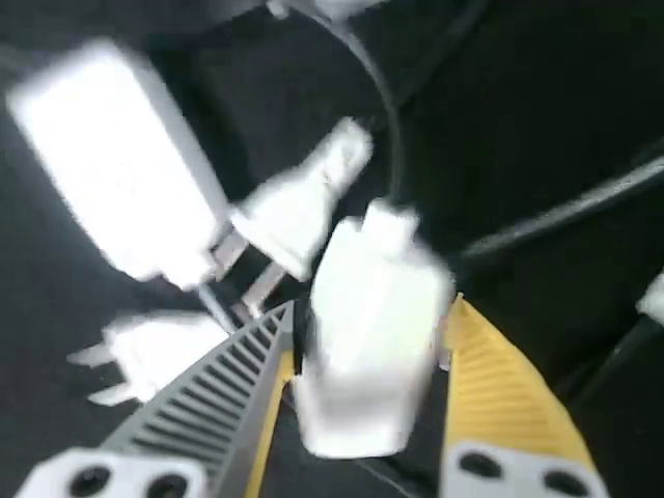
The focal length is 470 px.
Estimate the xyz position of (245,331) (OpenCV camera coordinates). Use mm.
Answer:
(-18, 20, 110)

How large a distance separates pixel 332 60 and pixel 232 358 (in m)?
0.072

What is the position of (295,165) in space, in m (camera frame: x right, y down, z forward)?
(-0.006, -0.020, 0.118)

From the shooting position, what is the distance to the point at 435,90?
0.366ft

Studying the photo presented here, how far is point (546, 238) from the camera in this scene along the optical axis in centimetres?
11.8

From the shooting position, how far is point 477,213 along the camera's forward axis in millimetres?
117

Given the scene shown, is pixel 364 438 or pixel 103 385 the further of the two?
pixel 103 385

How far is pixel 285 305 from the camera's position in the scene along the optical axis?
11.9 cm

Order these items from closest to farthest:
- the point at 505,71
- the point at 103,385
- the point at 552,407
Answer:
1. the point at 552,407
2. the point at 505,71
3. the point at 103,385

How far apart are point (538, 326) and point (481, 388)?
1.53 inches

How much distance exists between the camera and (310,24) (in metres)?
0.110

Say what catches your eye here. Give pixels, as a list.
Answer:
- plug (368,363)

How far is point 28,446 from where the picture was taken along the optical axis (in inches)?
5.68

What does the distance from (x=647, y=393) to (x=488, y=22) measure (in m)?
0.104

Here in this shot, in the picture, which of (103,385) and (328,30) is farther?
(103,385)

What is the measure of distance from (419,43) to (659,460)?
0.130m

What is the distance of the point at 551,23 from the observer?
0.106 meters

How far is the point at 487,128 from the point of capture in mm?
113
